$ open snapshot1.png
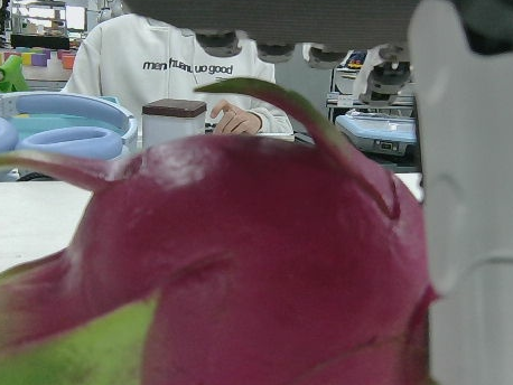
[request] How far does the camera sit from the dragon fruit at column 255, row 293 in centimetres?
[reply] Approximately 11.9 centimeters.
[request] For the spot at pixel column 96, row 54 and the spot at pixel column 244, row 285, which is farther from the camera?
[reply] The spot at pixel column 96, row 54 is further away.
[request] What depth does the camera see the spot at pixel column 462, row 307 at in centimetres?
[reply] Looks like 7.1 centimeters.
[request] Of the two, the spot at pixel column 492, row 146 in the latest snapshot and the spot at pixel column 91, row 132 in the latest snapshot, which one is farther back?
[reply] The spot at pixel column 91, row 132 in the latest snapshot is more distant.
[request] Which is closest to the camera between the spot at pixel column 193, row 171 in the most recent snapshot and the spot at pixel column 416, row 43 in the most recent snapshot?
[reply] the spot at pixel column 416, row 43 in the most recent snapshot
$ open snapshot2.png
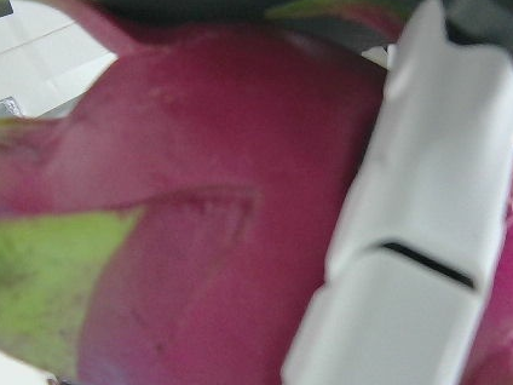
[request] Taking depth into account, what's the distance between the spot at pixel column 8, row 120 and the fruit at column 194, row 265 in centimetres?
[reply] Straight line: 5.9 centimeters.
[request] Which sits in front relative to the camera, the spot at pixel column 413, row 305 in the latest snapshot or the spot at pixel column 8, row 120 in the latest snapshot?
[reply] Looks like the spot at pixel column 413, row 305 in the latest snapshot.
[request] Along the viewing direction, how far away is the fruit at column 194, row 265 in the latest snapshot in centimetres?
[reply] I'd say 9.6 centimeters.
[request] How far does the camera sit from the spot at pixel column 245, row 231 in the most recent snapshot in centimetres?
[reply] Looks like 9.2 centimeters.
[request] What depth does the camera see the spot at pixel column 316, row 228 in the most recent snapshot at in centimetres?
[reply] 9.1 centimeters, roughly.
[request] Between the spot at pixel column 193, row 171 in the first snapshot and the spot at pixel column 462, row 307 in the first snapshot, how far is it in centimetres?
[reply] About 7.8 centimeters.
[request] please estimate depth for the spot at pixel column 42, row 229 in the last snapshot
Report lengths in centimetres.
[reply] The camera is 11.9 centimeters from the spot at pixel column 42, row 229 in the last snapshot.
